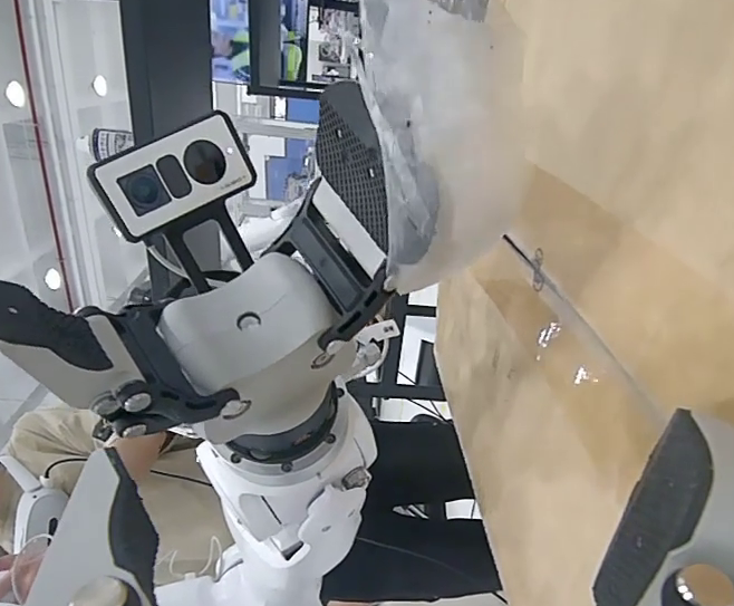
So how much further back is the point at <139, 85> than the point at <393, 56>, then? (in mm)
517 millimetres
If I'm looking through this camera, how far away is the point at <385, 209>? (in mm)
175 millimetres
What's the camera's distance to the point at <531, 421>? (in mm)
186 millimetres
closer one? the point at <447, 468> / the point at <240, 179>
the point at <240, 179>
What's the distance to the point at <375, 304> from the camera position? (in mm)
193 millimetres
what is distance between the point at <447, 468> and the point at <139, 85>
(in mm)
792 millimetres
